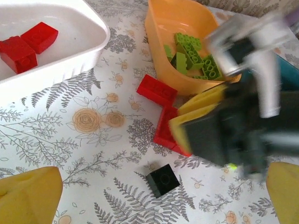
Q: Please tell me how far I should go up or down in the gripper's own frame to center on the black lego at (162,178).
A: That's 149 millimetres down, gripper frame.
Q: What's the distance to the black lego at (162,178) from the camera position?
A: Roughly 283 millimetres.
